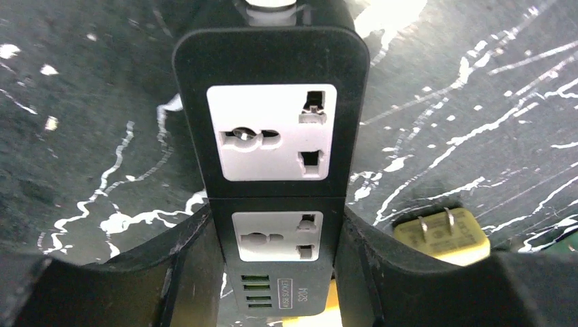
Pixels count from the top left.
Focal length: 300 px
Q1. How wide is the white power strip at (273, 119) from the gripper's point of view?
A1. approximately 34 mm

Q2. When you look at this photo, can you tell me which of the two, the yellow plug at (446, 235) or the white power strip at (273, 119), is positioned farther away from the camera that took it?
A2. the yellow plug

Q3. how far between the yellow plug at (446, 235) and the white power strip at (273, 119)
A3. approximately 120 mm

